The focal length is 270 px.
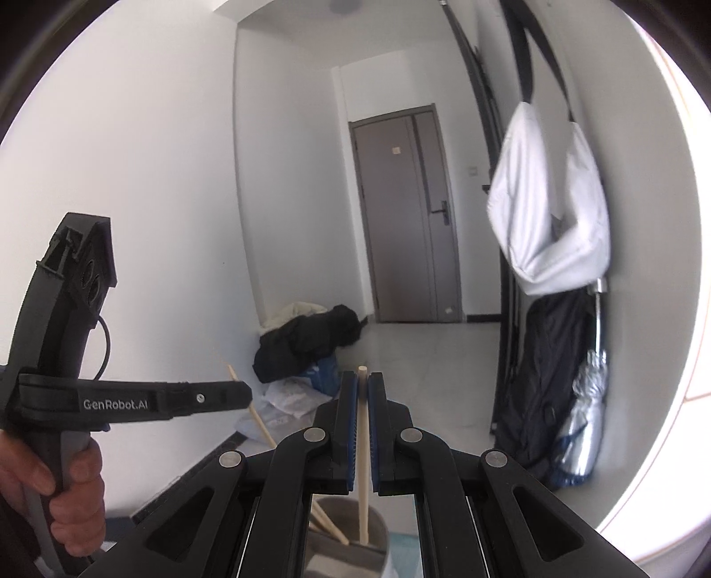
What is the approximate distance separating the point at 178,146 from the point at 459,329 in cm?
233.9

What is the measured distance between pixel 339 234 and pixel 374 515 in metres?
2.170

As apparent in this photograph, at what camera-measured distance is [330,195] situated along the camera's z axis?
2076mm

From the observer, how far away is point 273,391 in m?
1.287

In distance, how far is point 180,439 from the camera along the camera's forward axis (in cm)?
84.9

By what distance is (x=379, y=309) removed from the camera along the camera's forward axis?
106.88 inches

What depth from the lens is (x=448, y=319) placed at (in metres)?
2.470

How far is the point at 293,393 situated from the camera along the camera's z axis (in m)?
1.262

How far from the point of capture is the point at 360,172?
2359 millimetres

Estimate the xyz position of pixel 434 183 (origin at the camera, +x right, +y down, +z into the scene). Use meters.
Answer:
(0.611, -1.085, 2.143)

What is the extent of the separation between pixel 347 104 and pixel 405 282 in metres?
1.899

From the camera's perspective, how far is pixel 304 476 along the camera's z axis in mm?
64

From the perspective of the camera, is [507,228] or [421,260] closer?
[507,228]

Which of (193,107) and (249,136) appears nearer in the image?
(193,107)

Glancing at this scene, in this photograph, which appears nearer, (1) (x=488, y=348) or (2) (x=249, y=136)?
(2) (x=249, y=136)

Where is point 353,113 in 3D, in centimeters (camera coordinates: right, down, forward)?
(-10.5, -190.2, 218.0)

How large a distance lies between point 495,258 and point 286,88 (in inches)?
84.99
